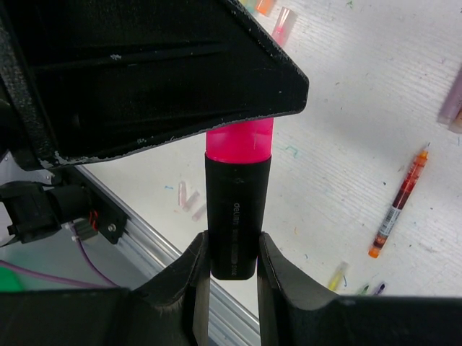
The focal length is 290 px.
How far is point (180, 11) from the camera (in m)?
0.07
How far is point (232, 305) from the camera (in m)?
0.41
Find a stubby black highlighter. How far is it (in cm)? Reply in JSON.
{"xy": [238, 148], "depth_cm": 10.7}
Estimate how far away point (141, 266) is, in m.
0.49
